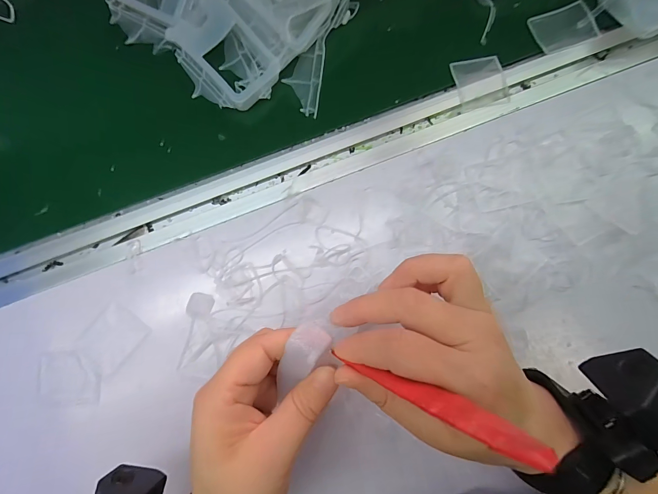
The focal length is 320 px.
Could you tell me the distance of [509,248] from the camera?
0.861ft

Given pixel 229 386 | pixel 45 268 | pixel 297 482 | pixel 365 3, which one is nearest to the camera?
pixel 229 386

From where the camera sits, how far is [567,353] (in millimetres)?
260

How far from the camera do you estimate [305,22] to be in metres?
0.29

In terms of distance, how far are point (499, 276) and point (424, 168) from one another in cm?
10.9

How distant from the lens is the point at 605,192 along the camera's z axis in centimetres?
27.2

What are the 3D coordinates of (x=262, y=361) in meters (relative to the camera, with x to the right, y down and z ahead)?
(-0.035, 0.061, 0.172)

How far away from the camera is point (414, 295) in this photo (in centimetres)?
15.8

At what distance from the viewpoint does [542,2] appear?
312mm

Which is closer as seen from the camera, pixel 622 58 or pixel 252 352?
pixel 252 352

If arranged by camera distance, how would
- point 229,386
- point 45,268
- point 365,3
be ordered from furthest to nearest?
1. point 365,3
2. point 45,268
3. point 229,386

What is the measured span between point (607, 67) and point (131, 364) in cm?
50.3

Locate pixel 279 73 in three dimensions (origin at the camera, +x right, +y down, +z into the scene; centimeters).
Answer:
(-4.7, -16.4, 30.4)

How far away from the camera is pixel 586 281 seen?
0.881ft

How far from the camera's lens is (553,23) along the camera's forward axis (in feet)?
1.01

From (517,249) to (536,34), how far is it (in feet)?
0.71

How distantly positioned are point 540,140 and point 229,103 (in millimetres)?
280

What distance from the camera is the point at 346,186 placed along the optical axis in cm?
28.1

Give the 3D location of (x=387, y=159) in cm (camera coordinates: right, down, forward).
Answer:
(5.2, -7.8, 28.6)

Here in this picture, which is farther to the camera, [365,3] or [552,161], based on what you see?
[365,3]

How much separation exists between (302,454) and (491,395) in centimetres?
18.3

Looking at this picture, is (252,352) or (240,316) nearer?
(252,352)

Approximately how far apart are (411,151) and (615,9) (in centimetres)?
22.6
